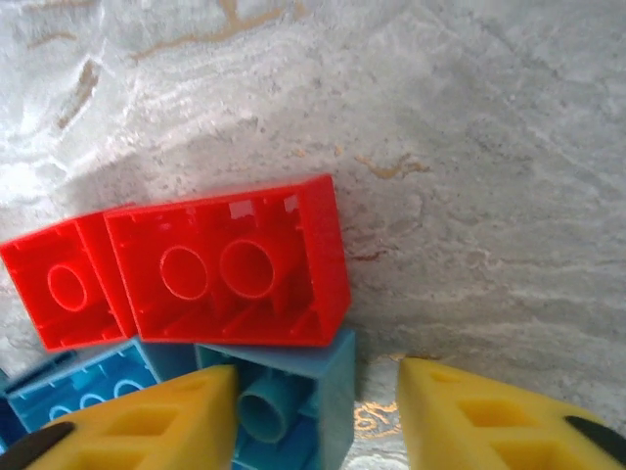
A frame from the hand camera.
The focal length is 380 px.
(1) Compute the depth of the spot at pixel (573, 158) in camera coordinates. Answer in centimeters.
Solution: 7
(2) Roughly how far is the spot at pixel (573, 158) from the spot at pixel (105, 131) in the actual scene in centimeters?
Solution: 12
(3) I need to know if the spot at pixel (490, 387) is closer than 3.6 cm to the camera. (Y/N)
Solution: N.
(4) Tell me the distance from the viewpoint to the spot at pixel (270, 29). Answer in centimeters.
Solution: 8
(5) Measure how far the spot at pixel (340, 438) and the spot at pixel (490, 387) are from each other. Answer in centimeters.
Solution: 4
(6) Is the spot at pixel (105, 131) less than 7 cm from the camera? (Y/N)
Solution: N.
